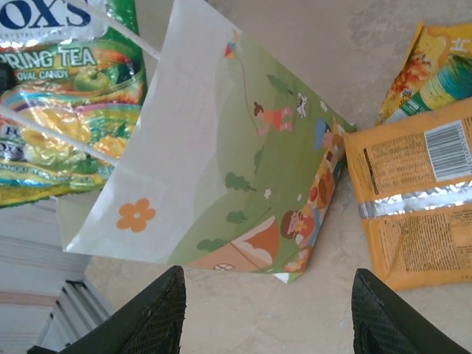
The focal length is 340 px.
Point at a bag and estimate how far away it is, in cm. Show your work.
Position in the image: (222, 182)
Edge pixels: (171, 262), (252, 41)
Size in the image = √((252 − 171)² + (262 − 41)²) = 235 px
Physical size ≈ 18.5 cm
Depth = focal length × physical size ÷ size in the image = 340 × 18.5 ÷ 235 = 26.8 cm
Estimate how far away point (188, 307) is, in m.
0.49
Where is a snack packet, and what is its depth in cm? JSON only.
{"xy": [79, 72], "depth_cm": 22.4}
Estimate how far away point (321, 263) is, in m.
0.38
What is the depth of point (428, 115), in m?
0.29
